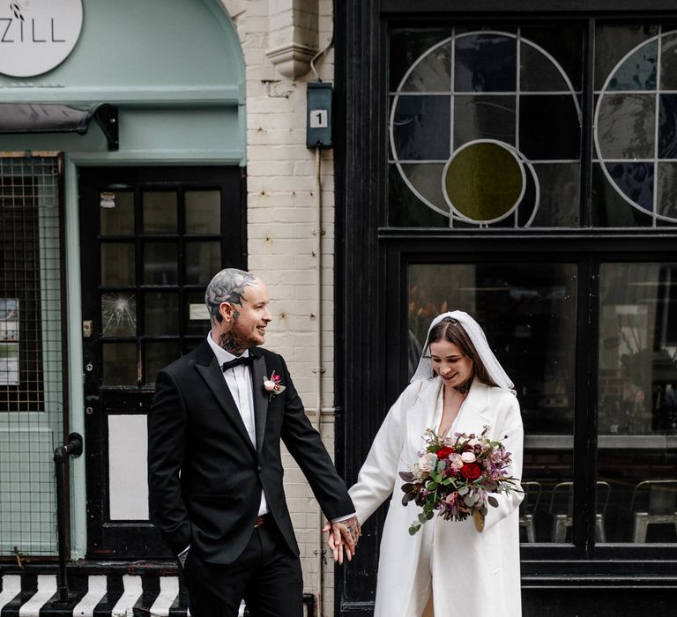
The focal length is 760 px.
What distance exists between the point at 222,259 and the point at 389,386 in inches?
58.1

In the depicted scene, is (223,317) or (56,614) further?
(56,614)

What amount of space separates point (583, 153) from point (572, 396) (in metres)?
1.55

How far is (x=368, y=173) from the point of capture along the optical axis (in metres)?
4.79

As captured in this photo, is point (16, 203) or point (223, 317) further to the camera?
point (16, 203)

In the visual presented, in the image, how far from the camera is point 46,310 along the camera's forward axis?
533 cm

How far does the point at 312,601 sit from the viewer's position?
5.05 metres

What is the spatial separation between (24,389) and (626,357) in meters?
4.16

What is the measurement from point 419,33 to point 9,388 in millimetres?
3731

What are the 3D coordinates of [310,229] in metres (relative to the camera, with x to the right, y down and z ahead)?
(-0.18, -0.52, 5.04)

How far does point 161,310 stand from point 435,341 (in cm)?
265

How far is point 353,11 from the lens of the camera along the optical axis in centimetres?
472

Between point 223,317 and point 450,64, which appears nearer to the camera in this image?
point 223,317

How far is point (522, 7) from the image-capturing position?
4.73 meters

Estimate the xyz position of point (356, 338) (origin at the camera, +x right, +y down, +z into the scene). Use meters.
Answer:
(0.11, 0.19, 4.80)

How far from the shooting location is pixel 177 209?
5344mm

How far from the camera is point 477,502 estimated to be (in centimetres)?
305

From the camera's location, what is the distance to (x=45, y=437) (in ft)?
17.6

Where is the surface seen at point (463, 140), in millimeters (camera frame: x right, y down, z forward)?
(800, -1077, 4891)

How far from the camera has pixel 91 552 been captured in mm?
5398

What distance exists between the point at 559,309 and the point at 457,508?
2.25 metres
